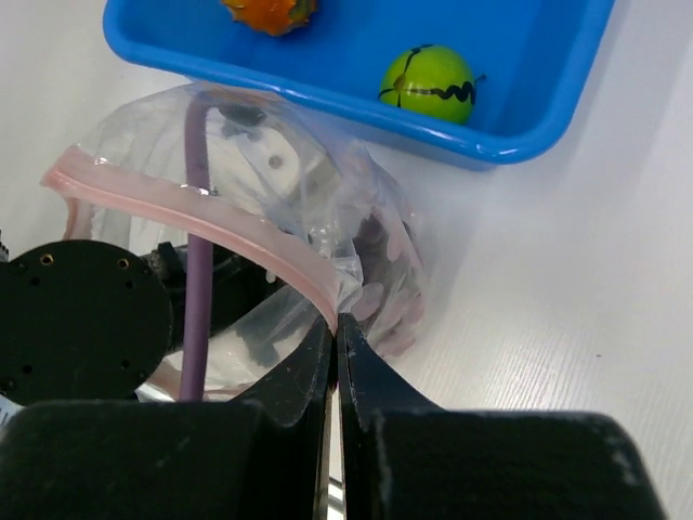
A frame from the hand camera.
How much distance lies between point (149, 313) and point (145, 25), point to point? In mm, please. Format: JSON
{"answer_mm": 357}

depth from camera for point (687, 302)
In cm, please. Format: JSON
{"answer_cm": 34.9}

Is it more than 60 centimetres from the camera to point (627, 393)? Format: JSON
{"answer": false}

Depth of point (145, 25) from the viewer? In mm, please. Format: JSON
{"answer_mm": 387}

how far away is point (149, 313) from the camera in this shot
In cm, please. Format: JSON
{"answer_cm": 14.6}

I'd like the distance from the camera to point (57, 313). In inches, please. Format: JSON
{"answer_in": 5.6}

